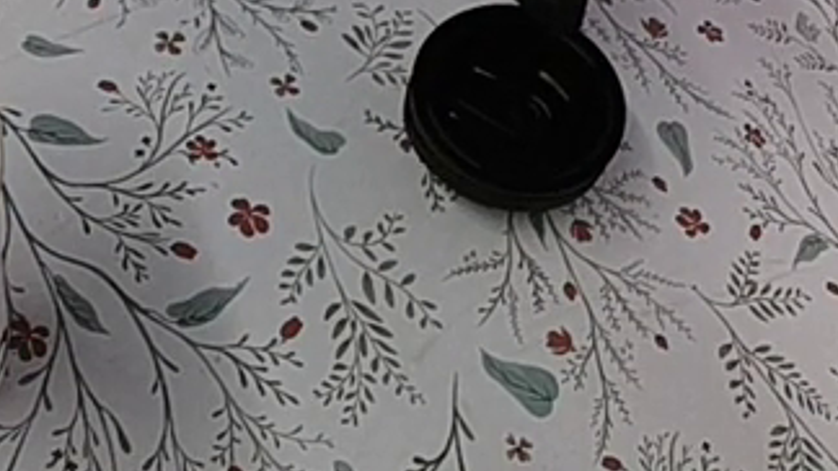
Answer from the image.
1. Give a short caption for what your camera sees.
Round black object on a floral-patterned surface
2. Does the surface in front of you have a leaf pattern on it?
Yes, the surface is printed with leaves.
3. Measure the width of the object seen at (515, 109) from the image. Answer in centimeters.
9
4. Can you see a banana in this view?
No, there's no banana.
